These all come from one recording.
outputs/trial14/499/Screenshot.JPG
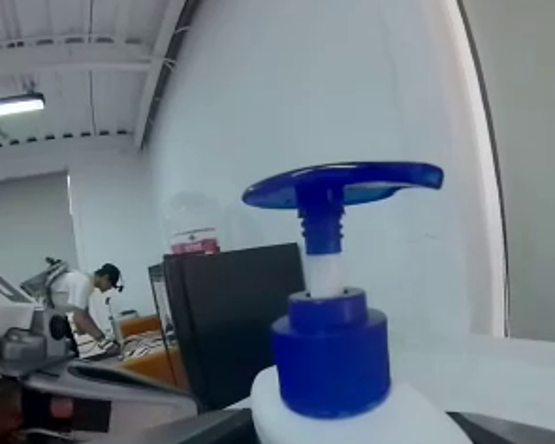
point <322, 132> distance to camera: 0.75 m
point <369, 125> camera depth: 0.60 m
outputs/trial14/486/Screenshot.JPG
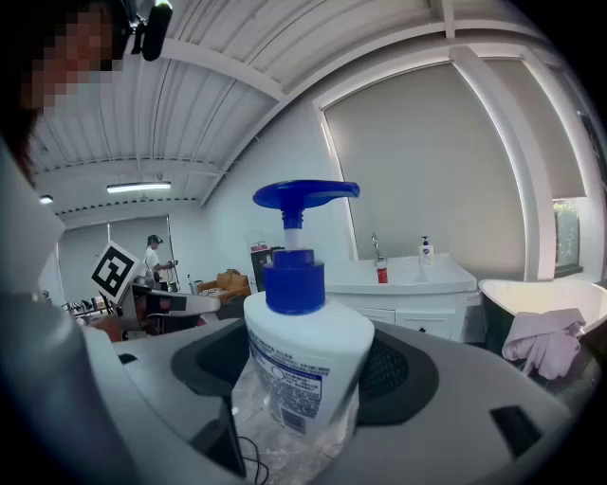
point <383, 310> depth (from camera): 0.65 m
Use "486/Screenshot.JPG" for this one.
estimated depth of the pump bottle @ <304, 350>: 0.06 m
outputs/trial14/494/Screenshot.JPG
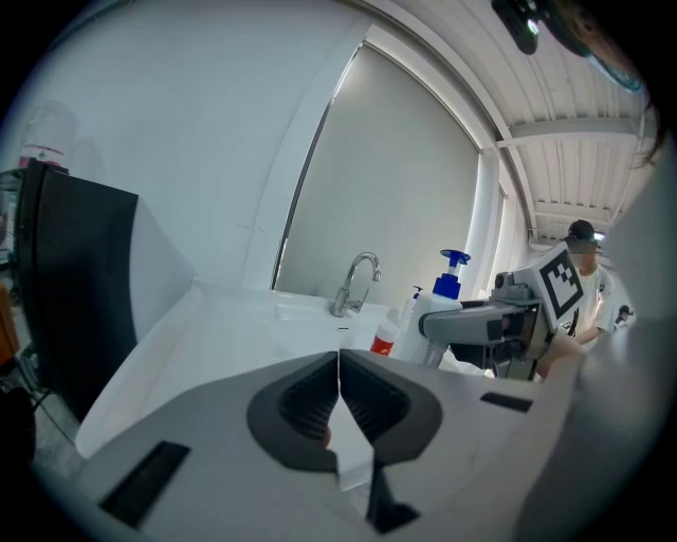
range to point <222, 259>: 0.43 m
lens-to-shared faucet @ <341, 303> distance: 0.57 m
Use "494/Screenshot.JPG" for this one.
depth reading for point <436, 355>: 0.14 m
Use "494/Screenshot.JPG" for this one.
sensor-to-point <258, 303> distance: 0.48 m
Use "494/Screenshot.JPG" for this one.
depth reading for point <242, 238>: 0.45 m
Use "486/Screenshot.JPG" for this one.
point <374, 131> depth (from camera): 1.03 m
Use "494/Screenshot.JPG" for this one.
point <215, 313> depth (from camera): 0.36 m
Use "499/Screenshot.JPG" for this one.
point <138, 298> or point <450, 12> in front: point <450, 12>
